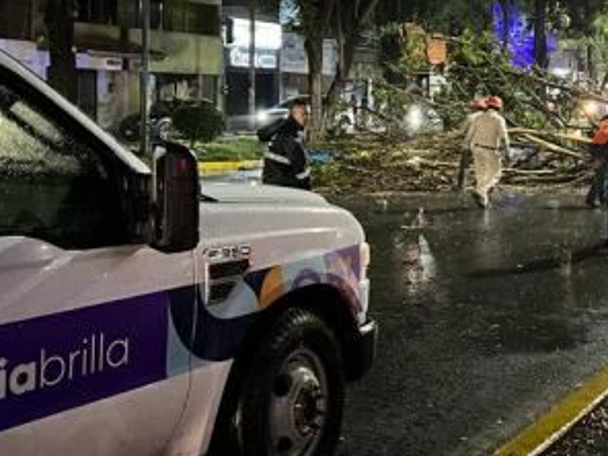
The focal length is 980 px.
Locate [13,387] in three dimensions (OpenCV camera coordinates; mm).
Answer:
(-762, 417, 2701)

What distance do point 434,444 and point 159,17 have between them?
3937 cm

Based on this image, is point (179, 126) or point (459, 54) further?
point (179, 126)

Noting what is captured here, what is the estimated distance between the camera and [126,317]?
302 centimetres

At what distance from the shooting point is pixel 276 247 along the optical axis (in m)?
3.72

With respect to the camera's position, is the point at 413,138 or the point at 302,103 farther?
the point at 413,138

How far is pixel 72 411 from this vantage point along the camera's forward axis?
2.89 metres

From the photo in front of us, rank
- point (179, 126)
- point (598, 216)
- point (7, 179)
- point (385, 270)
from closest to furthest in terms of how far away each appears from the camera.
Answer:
1. point (7, 179)
2. point (385, 270)
3. point (598, 216)
4. point (179, 126)

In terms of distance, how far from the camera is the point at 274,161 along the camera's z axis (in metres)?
9.28

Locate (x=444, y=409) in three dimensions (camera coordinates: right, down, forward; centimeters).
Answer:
(74, 95, 514)

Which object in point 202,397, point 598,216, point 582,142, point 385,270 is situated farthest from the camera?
point 582,142

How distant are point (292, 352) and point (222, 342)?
0.46m

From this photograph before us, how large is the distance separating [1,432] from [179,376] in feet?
2.32

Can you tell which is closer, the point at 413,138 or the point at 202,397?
the point at 202,397

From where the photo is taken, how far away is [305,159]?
9290mm

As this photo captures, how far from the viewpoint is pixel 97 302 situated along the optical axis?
291cm

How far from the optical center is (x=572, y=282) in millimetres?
8321

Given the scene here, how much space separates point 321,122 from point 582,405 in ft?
60.4

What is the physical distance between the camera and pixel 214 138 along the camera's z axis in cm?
2821

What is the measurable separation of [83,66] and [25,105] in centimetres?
3732

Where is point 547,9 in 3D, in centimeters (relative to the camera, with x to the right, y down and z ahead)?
(873, -786, 3411)

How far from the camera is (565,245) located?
10.2m

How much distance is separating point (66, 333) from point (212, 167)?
61.4ft
